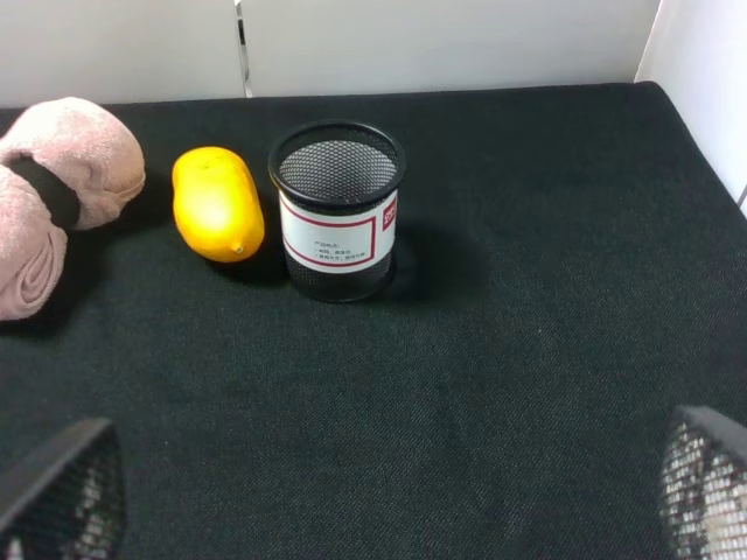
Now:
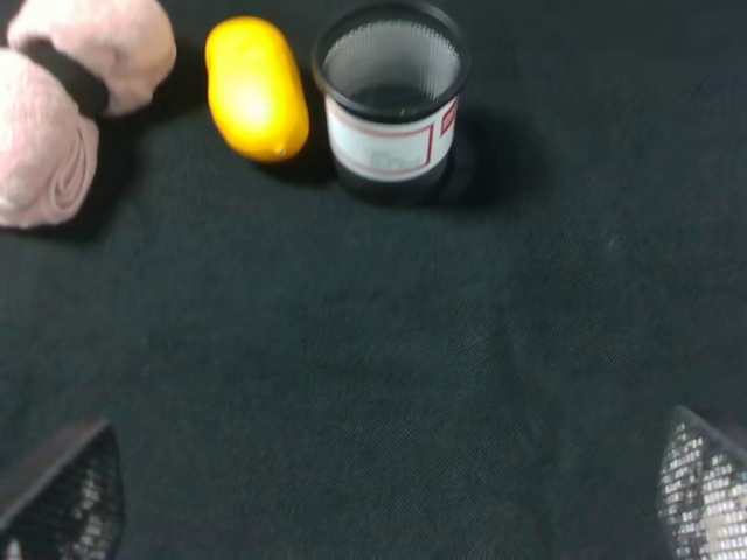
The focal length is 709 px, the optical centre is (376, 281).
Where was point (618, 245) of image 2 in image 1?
[547, 332]
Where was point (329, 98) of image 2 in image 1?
[282, 195]
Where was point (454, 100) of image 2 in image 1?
[393, 197]
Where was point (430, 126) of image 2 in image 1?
[372, 219]
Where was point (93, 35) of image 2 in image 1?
[71, 151]
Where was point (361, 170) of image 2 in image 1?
[311, 263]
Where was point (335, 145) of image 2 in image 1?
[288, 244]
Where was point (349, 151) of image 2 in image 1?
[300, 246]
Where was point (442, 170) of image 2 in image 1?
[386, 270]
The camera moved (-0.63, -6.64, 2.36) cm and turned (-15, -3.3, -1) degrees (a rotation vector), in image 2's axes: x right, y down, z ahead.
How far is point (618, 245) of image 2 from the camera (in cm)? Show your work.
Match in image 1: (547, 332)
Lens distortion: small
Corrected for the turn = (547, 332) rotated by (15, 3.3, 1) degrees = (595, 147)
Shift in y = 147 − 245 = -98 px
Pixels from centre = 147 − 281 = -134 px
Depth = (focal length × move down − pixels from centre × move ahead) / shift = (709 × (-6.64) − (-134) × 2.36) / (-98) = (-4707.76 − (-316.24)) / (-98) = -4391.52 / (-98) = 44.8 cm
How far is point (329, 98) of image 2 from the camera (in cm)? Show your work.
Match in image 1: (282, 195)
Lens distortion: small
Corrected for the turn = (282, 195) rotated by (15, 3.3, 1) degrees = (322, -5)
Shift in y = -5 − 98 = -103 px
Pixels from centre = -5 − 281 = -286 px
Depth = (focal length × move down − pixels from centre × move ahead) / shift = (709 × (-6.64) − (-286) × 2.36) / (-103) = (-4707.76 − (-674.96)) / (-103) = -4032.8 / (-103) = 39.2 cm
